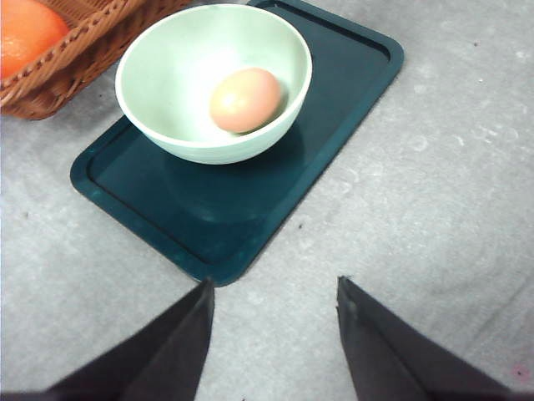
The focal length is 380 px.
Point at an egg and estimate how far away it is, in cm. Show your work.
Location: (245, 100)
Endpoints: (211, 117), (279, 83)
Size in pixels = sqrt((279 - 211)**2 + (117 - 83)**2) = 76 px
Actual size ~ 5.8 cm
Depth = focal length * actual size / size in pixels = 380 * 5.8 / 76 = 29.0 cm
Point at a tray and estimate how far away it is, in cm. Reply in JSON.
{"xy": [210, 217], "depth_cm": 27.5}
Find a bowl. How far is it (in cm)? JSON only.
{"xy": [171, 68], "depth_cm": 29.5}
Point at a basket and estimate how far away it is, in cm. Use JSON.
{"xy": [104, 25], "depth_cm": 29.0}
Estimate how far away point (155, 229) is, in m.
0.268
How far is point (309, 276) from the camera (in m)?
0.255
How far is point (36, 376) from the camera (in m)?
0.233
